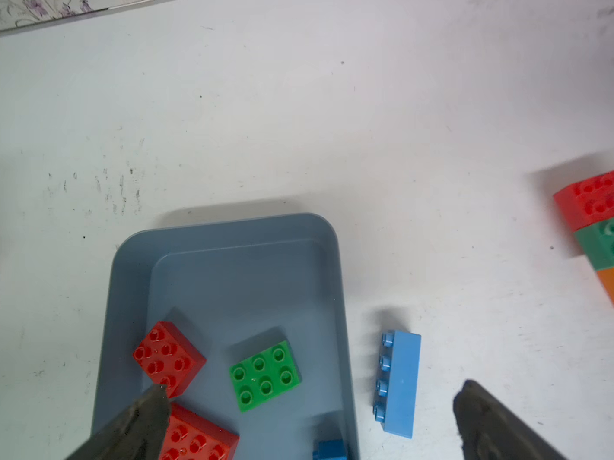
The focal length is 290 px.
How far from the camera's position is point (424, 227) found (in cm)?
26.3

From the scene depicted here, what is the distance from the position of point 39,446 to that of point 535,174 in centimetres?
48.7

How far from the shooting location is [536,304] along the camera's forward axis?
0.23m

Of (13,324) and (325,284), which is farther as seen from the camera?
(13,324)

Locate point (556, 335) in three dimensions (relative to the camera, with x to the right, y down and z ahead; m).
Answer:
(0.200, 0.079, 0.226)

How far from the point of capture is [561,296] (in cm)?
23.3

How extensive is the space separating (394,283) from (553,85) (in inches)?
10.09

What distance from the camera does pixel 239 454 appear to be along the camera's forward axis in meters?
0.23

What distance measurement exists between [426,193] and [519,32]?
0.21 m

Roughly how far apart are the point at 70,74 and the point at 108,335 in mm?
322

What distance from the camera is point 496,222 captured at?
0.26m

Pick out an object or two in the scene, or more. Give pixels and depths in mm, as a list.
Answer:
- red brick [168, 358]: 236 mm
- tray [219, 246]: 277 mm
- light green brick [264, 375]: 223 mm
- blue bar [396, 383]: 204 mm

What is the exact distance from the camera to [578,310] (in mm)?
229

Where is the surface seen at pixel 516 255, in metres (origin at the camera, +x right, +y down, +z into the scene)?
(0.182, 0.021, 0.247)

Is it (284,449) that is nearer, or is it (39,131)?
(284,449)

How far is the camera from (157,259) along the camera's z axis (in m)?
0.28

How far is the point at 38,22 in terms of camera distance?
1.384 ft

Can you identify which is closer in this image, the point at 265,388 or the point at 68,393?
the point at 265,388
